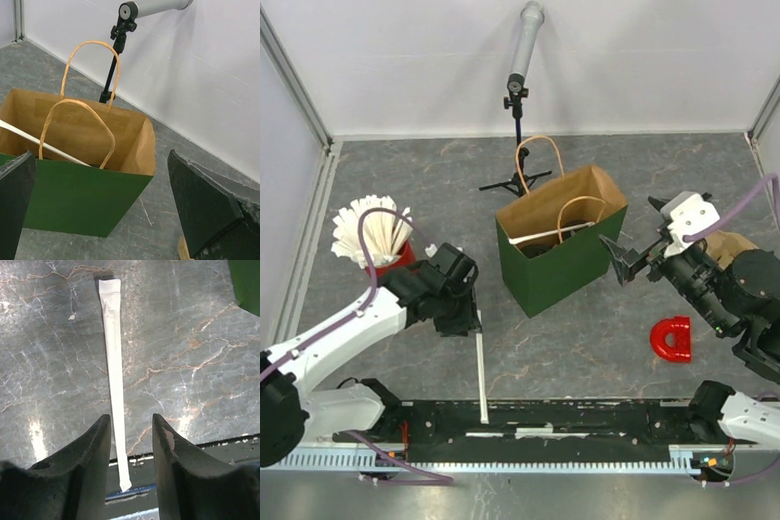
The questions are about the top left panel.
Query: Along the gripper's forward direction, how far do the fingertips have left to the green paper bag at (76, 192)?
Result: 2.5 in ahead.
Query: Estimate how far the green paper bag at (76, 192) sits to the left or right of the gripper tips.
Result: 1.5 in to the left, roughly.
